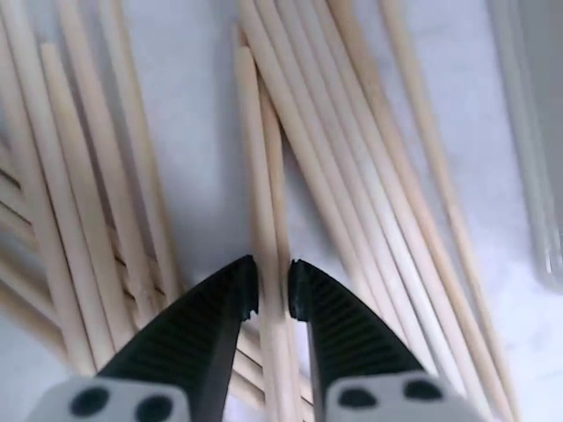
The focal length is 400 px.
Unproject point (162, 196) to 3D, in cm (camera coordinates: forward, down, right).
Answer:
(12.9, -0.5, -4.2)

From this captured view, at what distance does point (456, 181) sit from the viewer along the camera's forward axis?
0.148m

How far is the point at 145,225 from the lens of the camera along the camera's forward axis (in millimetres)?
128

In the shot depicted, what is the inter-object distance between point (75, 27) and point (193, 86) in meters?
0.035

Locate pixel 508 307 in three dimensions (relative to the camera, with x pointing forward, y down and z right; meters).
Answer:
(0.162, 0.039, 0.089)

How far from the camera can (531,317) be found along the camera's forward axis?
165 millimetres

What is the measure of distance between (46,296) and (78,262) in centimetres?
1.6

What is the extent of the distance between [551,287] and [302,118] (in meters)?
0.126

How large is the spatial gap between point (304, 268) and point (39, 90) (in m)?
0.092

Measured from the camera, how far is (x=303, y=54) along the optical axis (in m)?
0.126

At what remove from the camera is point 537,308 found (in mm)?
164

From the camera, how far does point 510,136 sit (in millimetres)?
148

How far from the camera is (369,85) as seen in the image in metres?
0.134

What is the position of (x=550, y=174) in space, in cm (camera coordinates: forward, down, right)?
(15.4, -1.4, 10.1)

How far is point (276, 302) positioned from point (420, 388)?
0.064 meters

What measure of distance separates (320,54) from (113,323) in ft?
0.352

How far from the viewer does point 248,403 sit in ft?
0.460

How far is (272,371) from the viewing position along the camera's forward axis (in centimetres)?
13.6
